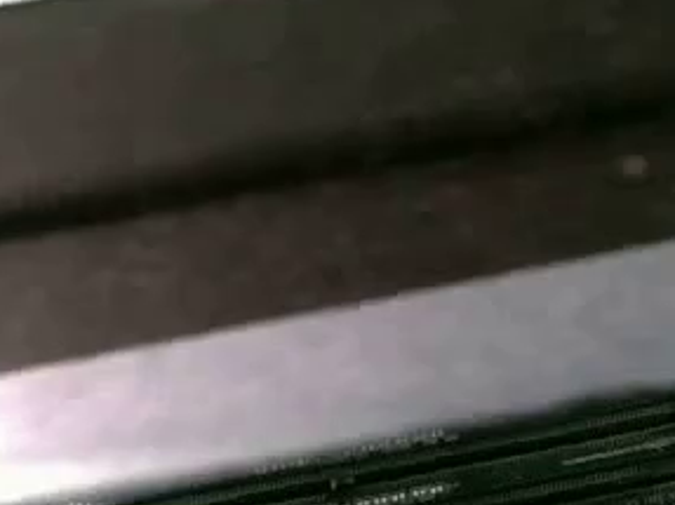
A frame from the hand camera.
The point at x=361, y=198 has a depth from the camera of 1.4 in.
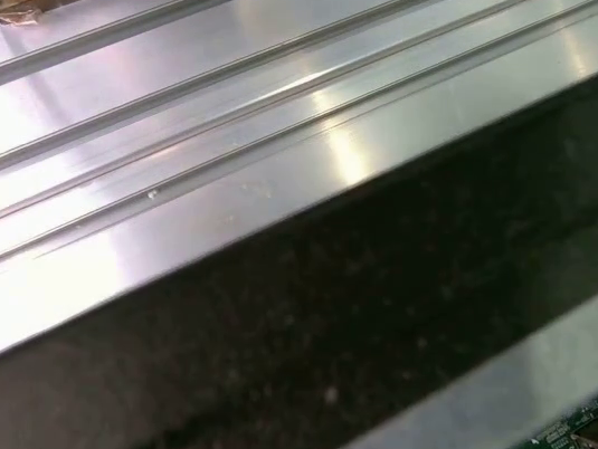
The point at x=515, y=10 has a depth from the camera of 9.1 in.
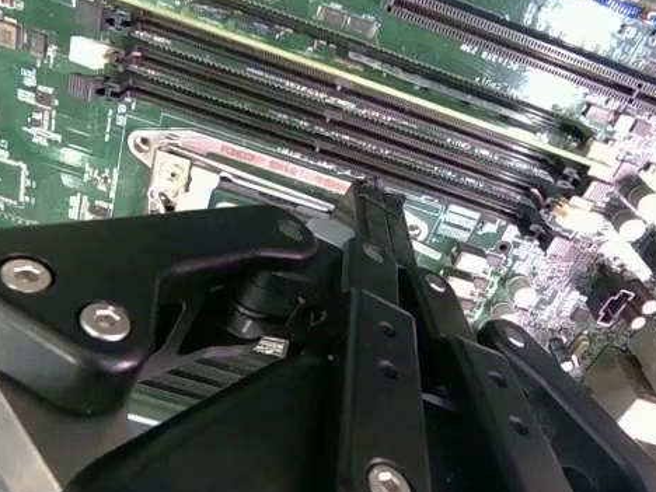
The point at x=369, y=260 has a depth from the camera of 4.6 in.
